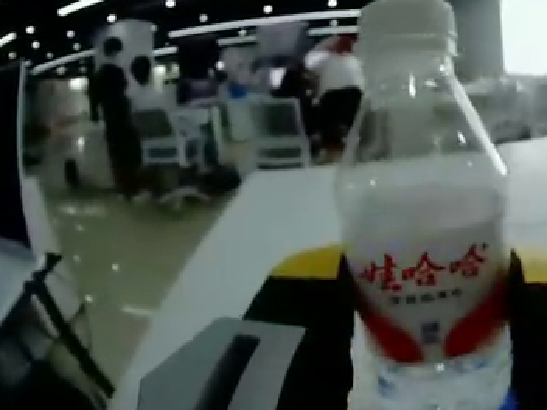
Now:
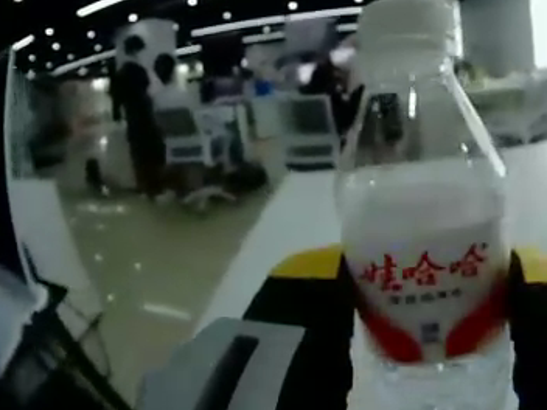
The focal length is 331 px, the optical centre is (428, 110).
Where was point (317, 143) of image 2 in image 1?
[287, 145]
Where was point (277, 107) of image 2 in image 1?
[249, 110]
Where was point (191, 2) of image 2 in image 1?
[169, 4]
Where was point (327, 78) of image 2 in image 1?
[297, 82]
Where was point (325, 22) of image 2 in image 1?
[298, 26]
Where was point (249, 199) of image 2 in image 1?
[222, 199]
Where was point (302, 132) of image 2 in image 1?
[273, 135]
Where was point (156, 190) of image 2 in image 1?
[133, 190]
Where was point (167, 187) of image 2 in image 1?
[143, 187]
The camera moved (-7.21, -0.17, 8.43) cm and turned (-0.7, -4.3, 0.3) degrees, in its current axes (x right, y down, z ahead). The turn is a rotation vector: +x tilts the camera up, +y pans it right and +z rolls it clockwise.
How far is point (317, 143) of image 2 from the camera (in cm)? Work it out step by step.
In image 1: (287, 145)
Lens distortion: too large to triangulate
Depth ≈ 234.5 cm
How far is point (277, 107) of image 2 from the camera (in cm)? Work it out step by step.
In image 1: (249, 110)
Lens distortion: too large to triangulate
Depth ≈ 240.7 cm
